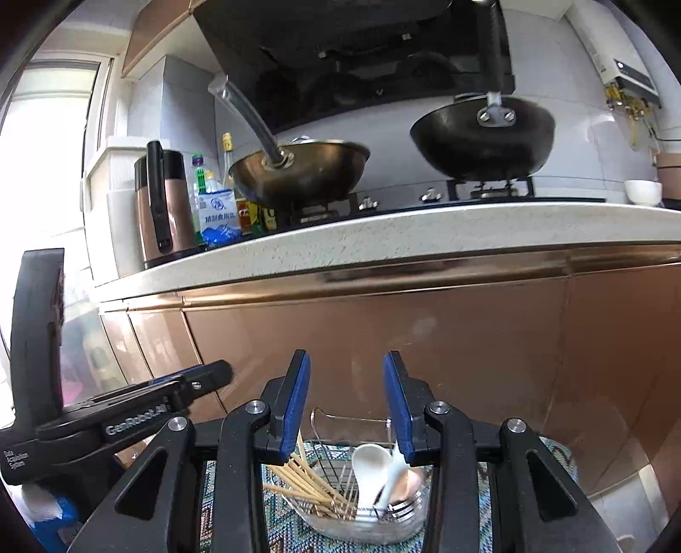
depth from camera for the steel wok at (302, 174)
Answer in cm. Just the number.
46.7
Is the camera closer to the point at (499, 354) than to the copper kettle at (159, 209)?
yes
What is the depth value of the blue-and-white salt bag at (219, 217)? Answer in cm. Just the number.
59.5
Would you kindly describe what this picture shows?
A gripper with blue-lined fingers is held in front of a kitchen counter with two pans on a stove and a kettle, above a wire basket of utensils on a patterned cloth.
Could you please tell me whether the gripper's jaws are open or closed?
Open
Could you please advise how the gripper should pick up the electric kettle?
Grip it firmly by its black handle and keep it upright in case there is liquid inside.
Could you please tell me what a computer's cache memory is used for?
Quick access to frequently used data
